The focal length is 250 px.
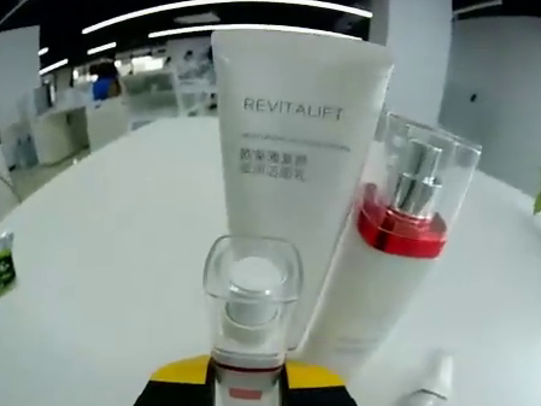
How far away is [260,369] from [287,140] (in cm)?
8.4

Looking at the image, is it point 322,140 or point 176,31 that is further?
point 176,31

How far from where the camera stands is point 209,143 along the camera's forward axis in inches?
23.20

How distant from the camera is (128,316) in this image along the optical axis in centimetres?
17.2

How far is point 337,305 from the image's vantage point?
4.18 inches

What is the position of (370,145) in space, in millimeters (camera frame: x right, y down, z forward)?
(34, -21, 82)

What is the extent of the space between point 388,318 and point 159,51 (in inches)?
225.47

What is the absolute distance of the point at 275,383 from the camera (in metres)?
0.089

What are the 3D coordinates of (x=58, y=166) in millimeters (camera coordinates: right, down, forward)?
(-2567, -577, 2328)

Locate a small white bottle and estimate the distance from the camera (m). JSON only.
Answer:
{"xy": [424, 393], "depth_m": 0.108}

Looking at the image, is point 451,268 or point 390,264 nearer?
point 390,264

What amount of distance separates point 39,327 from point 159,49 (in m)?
5.644

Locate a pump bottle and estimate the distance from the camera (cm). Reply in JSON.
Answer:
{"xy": [394, 242], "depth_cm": 8.6}

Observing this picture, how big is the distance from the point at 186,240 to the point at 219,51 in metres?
0.231

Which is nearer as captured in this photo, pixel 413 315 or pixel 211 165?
pixel 413 315

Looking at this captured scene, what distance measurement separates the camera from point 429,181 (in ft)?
0.263

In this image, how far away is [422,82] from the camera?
2116mm

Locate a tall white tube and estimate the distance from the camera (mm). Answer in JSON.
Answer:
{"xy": [298, 170], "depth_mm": 85}

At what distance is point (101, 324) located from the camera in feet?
0.523

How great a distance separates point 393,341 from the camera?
6.93 inches
